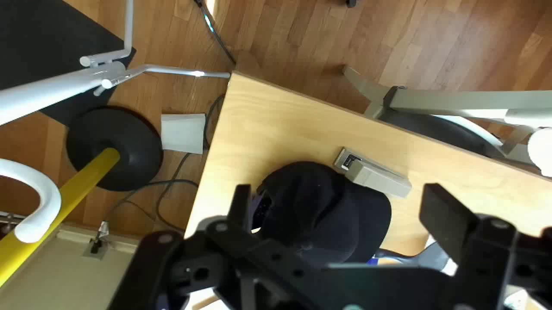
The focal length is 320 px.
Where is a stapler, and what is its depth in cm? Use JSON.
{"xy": [375, 174], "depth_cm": 49.6}
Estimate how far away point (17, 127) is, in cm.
118.0
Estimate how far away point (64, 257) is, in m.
1.193
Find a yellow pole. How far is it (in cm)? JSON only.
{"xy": [86, 181], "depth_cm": 97.1}
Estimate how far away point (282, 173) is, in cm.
49.5
